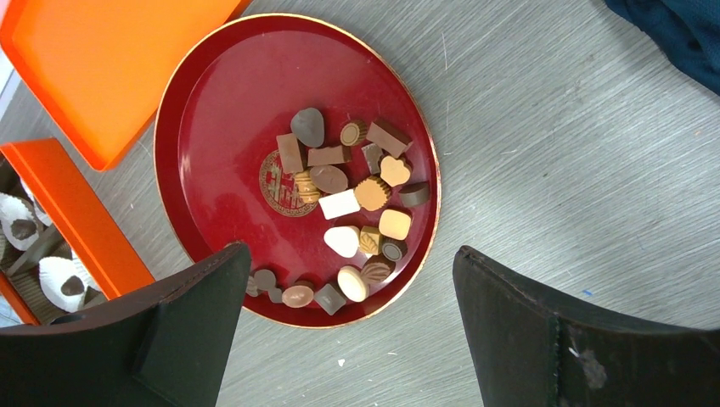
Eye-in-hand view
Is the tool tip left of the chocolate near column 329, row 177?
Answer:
No.
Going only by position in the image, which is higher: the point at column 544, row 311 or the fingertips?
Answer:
The fingertips.
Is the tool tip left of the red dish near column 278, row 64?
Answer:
No.
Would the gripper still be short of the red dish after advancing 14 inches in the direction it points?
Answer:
No.
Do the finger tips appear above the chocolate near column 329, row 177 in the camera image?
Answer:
No.
